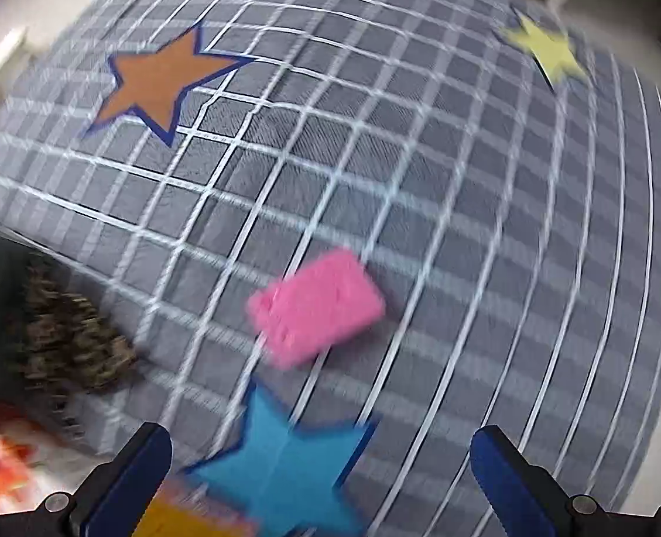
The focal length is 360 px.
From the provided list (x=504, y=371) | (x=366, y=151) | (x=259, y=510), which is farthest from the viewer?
(x=366, y=151)

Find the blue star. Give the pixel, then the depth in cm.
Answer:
(283, 478), 19.8 cm

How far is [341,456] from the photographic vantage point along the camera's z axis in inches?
7.95

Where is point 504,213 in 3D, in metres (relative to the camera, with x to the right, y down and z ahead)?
(0.124, -0.043, 0.236)

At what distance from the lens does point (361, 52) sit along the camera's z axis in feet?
0.86

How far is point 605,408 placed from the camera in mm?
204

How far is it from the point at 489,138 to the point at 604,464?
0.896 ft

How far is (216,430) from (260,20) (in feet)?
1.11

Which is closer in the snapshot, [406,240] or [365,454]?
[365,454]

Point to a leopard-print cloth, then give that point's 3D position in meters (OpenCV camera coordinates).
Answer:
(66, 338), at (-0.169, 0.038, 0.183)

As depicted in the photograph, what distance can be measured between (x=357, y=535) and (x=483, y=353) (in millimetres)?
148

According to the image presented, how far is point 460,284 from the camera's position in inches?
8.85

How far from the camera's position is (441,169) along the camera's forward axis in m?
0.24

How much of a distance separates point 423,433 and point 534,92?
300mm

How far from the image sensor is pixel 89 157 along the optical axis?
0.24m

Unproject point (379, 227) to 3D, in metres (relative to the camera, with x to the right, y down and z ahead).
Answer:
(0.032, -0.027, 0.231)

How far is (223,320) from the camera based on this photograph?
0.22 meters

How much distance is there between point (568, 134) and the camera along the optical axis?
0.25 metres

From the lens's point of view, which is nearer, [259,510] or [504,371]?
[259,510]

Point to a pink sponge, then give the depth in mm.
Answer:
(315, 306), 200 mm
